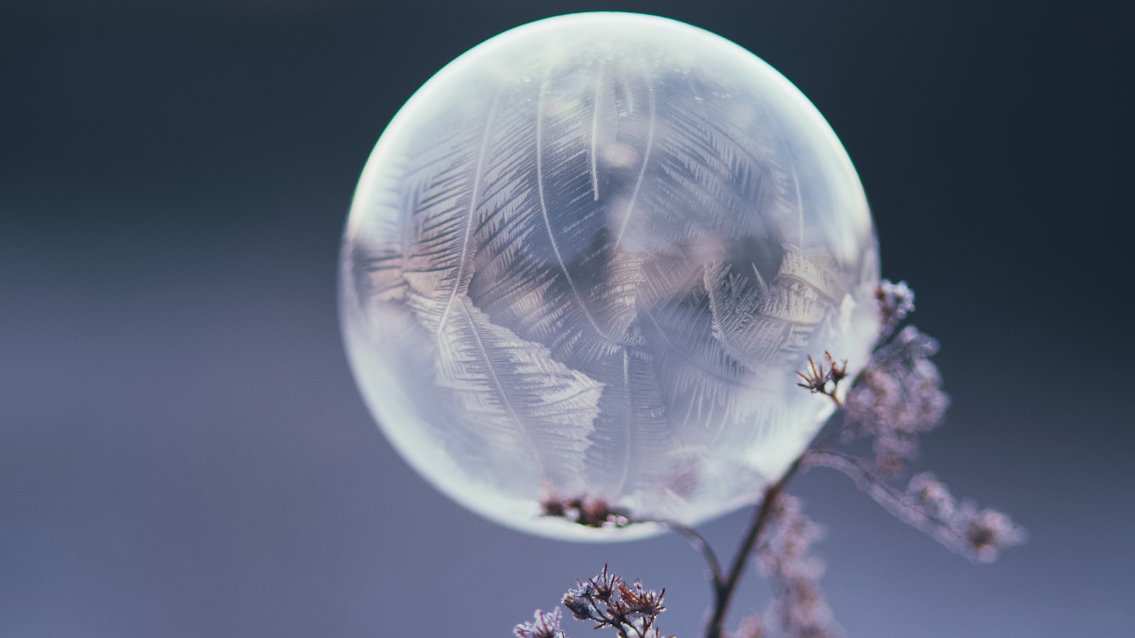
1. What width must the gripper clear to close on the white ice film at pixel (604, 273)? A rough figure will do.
5 cm.
